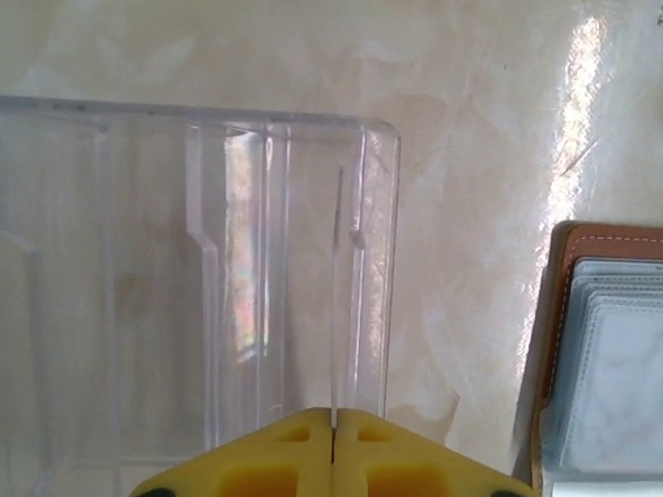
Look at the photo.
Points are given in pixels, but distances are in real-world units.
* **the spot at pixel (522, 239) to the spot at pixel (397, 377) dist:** 2.3 in
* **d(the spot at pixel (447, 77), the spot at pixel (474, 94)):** 0.4 in
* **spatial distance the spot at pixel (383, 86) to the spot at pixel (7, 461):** 6.3 in
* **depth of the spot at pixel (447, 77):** 5.9 in
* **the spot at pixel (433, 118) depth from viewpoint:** 5.9 in
